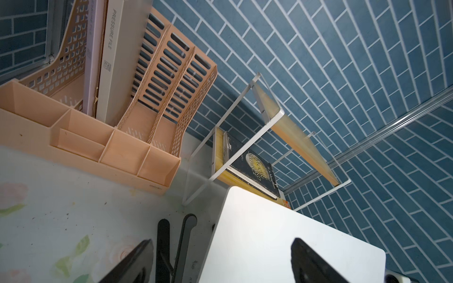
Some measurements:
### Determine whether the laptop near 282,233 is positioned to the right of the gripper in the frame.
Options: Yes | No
Yes

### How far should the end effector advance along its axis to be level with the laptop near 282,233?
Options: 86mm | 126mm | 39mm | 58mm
58mm

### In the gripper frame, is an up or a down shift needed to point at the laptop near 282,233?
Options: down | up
down

